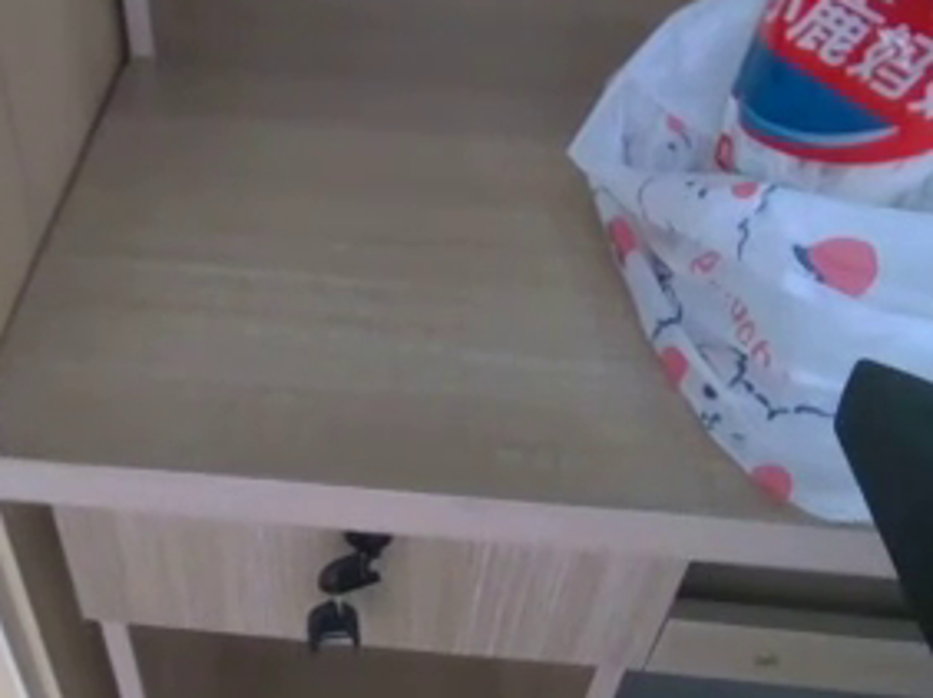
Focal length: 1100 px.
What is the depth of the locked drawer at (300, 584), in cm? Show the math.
Actual size ≈ 28.1 cm
Edges: (70, 565), (663, 614)
Size in the image = √((663 - 70)² + (614 - 565)²) = 595 px
Depth = focal length × actual size / size in the image = 1100 × 28.1 / 595 = 51.9 cm
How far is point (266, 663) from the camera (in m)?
1.012
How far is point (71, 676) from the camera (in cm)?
63.4
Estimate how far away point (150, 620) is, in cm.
55.8
